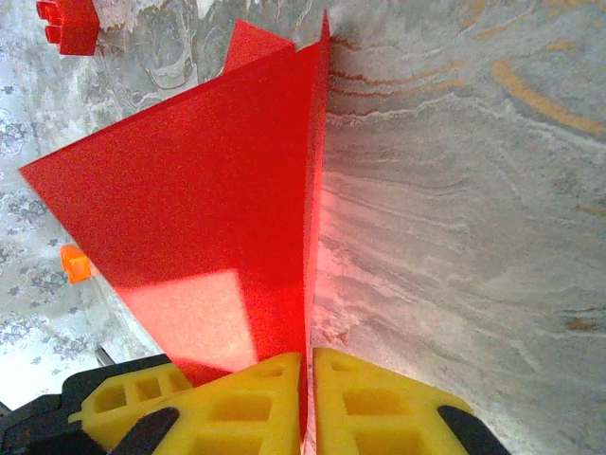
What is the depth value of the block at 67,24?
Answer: I'd estimate 0.207 metres.
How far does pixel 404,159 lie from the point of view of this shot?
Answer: About 0.087 metres from the camera.
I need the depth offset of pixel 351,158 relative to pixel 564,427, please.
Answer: It's 0.024 metres farther away.
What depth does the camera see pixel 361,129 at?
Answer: 0.094 metres, roughly.
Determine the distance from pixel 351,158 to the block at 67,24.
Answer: I'd say 0.206 metres.
